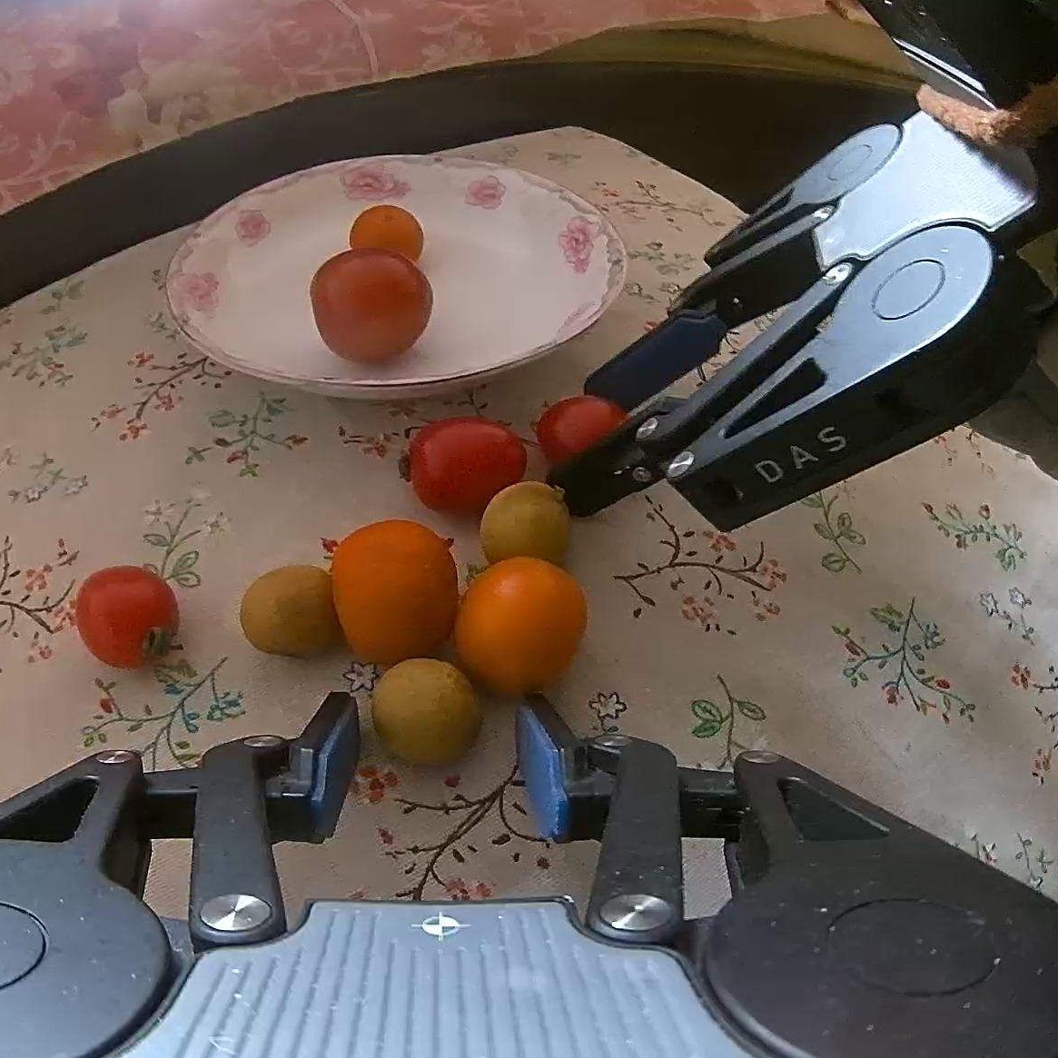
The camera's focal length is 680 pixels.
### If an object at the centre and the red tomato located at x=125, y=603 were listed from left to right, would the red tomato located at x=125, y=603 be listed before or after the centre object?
before

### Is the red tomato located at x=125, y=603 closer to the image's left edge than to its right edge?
yes

